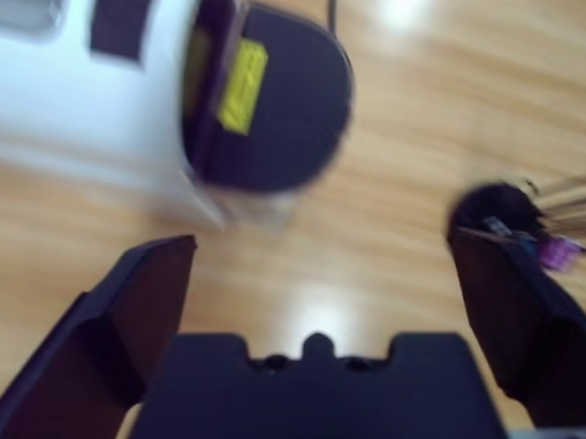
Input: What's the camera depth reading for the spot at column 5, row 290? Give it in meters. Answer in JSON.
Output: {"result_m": 0.314}
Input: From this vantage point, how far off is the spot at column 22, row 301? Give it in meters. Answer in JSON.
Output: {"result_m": 0.314}
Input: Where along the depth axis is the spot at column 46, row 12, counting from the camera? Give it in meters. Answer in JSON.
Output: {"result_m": 0.126}
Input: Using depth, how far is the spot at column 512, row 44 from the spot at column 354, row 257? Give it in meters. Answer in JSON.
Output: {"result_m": 0.317}
